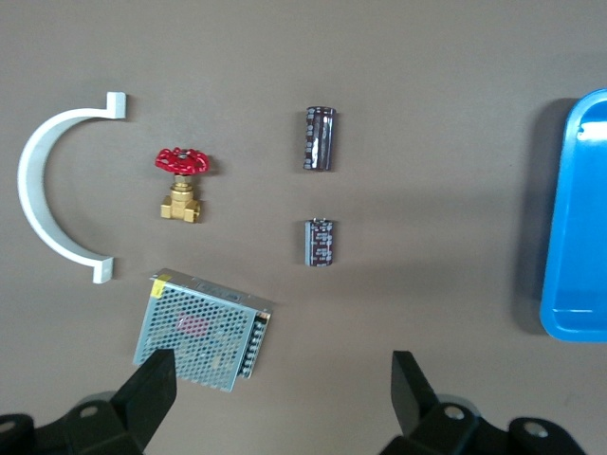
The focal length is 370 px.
(1) what is distance of the spot at (x=324, y=390) to the camera
Report lengths in inches.
Solution: Approximately 17.3 inches.
(2) Is the gap between the camera and the spot at (x=448, y=200) smaller than 20 inches?
Solution: yes
(3) Depth check: is the spot at (x=124, y=439) in front of the spot at (x=575, y=198) from the camera's point of view?
Solution: yes
(4) Could you estimate how far the spot at (x=587, y=41) is from the camera? Report lengths in inches.
Solution: 14.8 inches or so.
(5) What distance is the spot at (x=548, y=360) from the camera at? Report lengths in inches.
Solution: Depth: 17.2 inches.
(6) What depth does the camera see the spot at (x=506, y=357) at? Report lengths in inches.
Solution: Approximately 17.1 inches.
